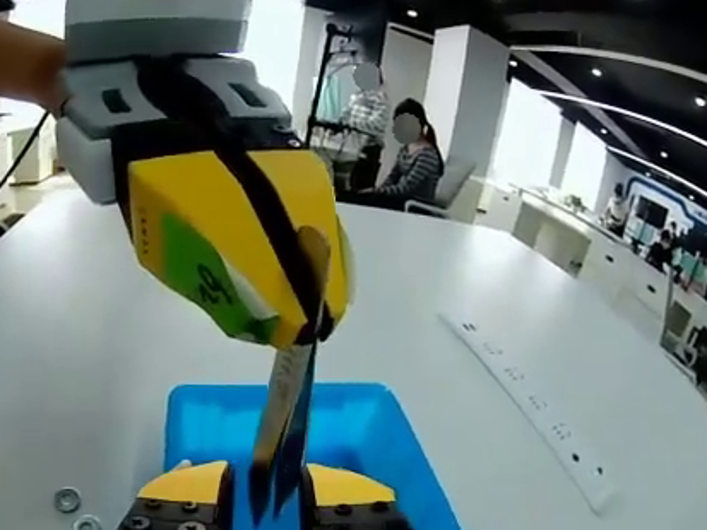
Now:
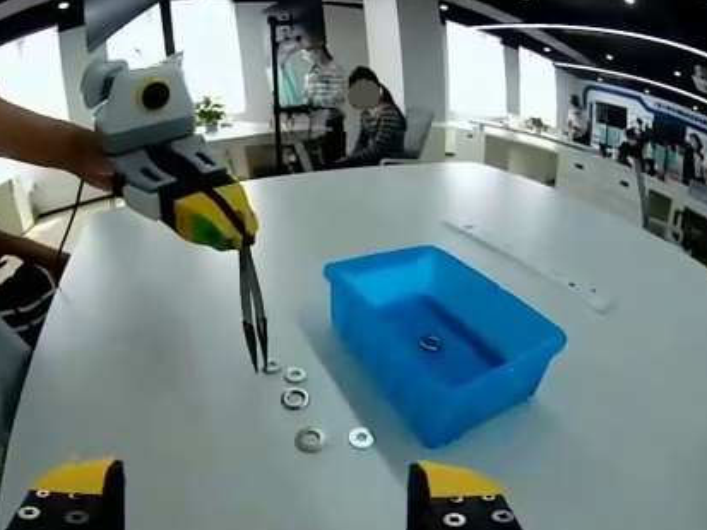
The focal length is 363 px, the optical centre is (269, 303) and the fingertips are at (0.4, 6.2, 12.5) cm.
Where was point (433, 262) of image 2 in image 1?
[374, 411]
